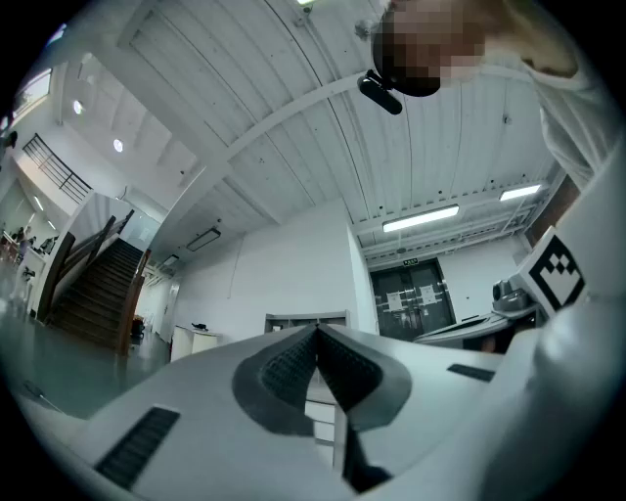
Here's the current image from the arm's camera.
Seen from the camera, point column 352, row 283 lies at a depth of 1.35 meters.
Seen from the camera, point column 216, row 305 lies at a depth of 2.18 meters.
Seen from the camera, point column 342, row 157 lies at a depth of 1.52 meters.
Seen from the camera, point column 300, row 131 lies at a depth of 1.28 meters.
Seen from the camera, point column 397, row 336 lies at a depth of 2.90 meters.
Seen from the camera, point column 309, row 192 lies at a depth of 1.96 meters.
